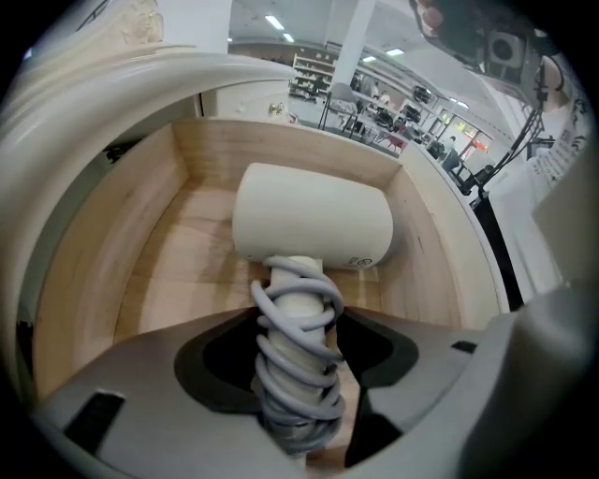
Tell me the distance from the camera to the spot at pixel (316, 257). (Unit: inches)
Answer: 4.3 inches
distance camera the spot at pixel (235, 130)
(Unit: inches)
Answer: 4.6 inches
The spot at pixel (308, 220) is how far from the camera (inches)?
Answer: 3.5 inches
